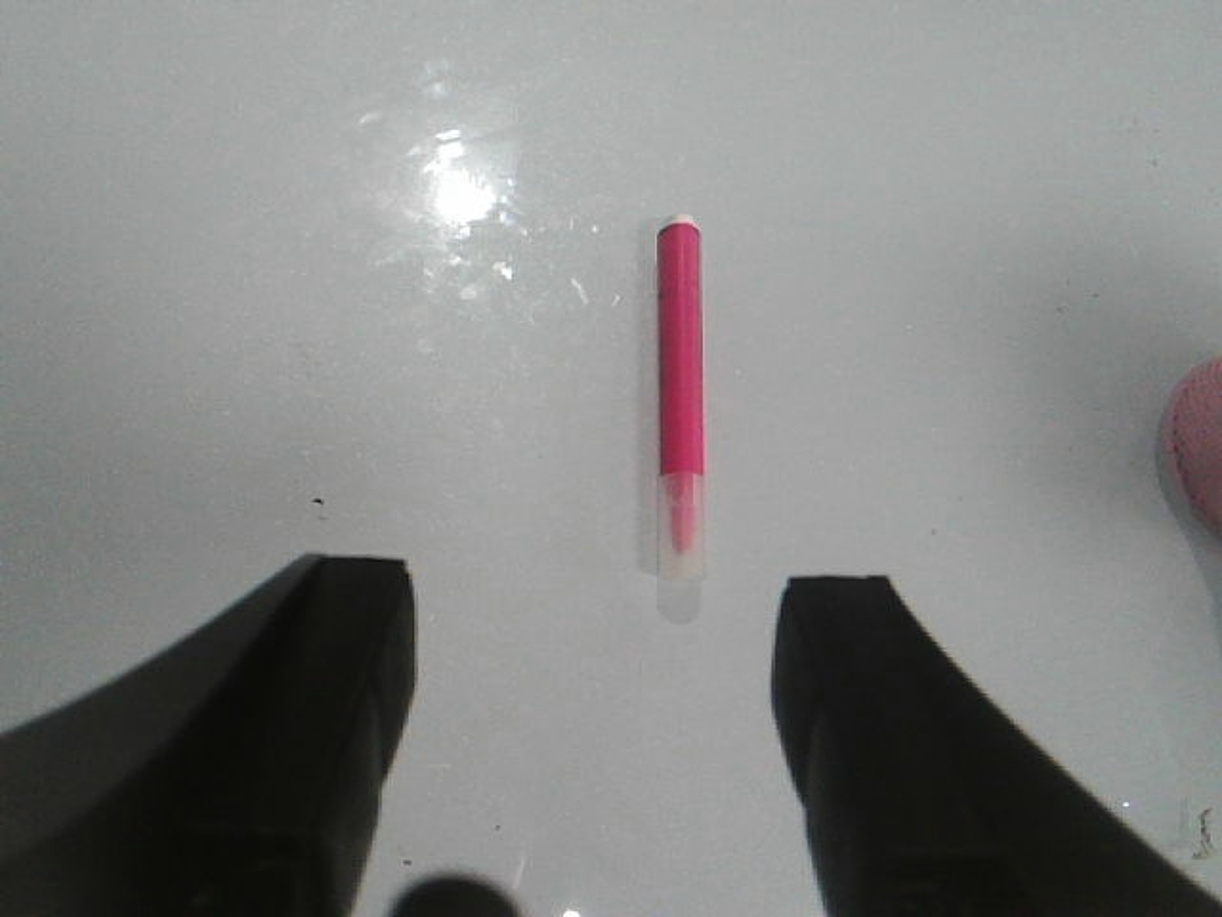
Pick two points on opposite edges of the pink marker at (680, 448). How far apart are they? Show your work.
True span: about 12.8 cm
Edge pixels: (679, 216), (682, 577)
Span in pixels = sqrt((682 - 679)^2 + (577 - 216)^2) = 361 px
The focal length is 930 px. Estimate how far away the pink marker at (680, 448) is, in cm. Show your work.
Distance = focal length * true span / span in pixels = 930 * 12.8 / 361 = 33.0 cm
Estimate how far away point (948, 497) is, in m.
0.336
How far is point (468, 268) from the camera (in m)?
0.339
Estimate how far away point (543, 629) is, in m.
0.306
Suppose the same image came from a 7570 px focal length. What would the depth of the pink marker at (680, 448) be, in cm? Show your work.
Distance = focal length * true span / span in pixels = 7570 * 12.8 / 361 = 268.4 cm
